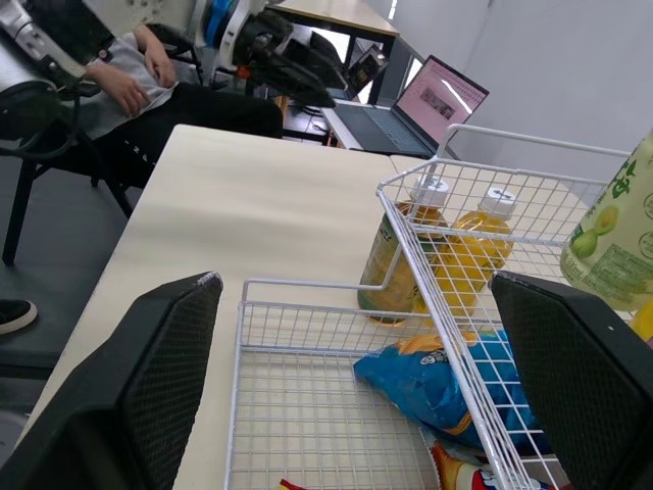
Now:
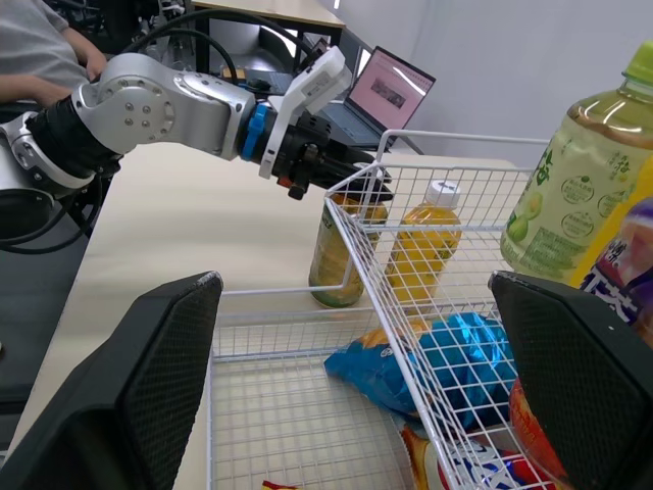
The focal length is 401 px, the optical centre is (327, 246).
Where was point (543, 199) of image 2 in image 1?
[619, 214]
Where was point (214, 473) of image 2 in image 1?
[232, 464]
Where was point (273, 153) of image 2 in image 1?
moved
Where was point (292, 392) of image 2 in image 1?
[318, 391]
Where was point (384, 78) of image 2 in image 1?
[434, 87]
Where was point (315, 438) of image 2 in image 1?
[338, 442]
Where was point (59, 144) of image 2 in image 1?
moved
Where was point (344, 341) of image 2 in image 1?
[376, 345]
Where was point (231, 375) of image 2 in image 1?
[257, 365]
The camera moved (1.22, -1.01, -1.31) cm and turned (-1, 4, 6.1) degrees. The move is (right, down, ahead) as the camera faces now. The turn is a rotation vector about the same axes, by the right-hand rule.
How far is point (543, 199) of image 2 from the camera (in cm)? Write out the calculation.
Match in image 1: (619, 214)
Lens distortion: small
Without the rotation = (619, 214) rotated by (1, -4, -6.1) degrees = (574, 181)
Parallax in x = 574 - 543 = 31 px
Pixels from centre = 574 - 327 = 247 px
Depth = (focal length · move right - pixels from centre · move ahead) / parallax = (401 · 1.22 - 247 · (-1.31)) / 31 = (489.22 - (-323.57)) / 31 = 812.79 / 31 = 26.2 cm
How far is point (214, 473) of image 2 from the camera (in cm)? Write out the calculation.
Match in image 1: (232, 464)
Lens distortion: small
Without the rotation = (232, 464) rotated by (1, -4, -6.1) degrees = (227, 469)
Parallax in x = 227 - 214 = 13 px
Pixels from centre = 227 - 327 = -100 px
Depth = (focal length · move right - pixels from centre · move ahead) / parallax = (401 · 1.22 - (-100) · (-1.31)) / 13 = (489.22 - 131) / 13 = 358.22 / 13 = 27.6 cm
